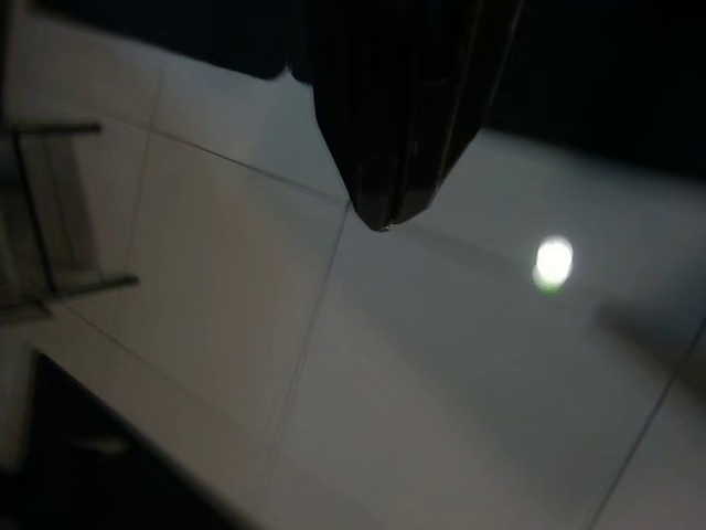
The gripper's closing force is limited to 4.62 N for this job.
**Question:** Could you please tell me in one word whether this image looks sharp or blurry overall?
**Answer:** Blurry

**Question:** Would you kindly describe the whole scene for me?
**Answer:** The view is dim and shows a pale surface made of large tiles, with a bright spot of light on the right. A dark, tapered gripper reaches in from the top, and there are thin dark bars at the left edge. Dark shapes also fill parts of the top and the lower left corner.

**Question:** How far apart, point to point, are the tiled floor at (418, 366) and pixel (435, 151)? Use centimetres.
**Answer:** It comes to 80.0 cm.

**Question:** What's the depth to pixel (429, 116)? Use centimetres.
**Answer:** I'd estimate 7.0 cm.

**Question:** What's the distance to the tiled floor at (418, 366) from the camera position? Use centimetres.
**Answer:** Around 84.2 cm.

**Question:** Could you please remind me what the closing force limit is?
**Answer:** The closing force limit is 4.62 N.

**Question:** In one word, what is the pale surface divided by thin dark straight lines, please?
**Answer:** Floor

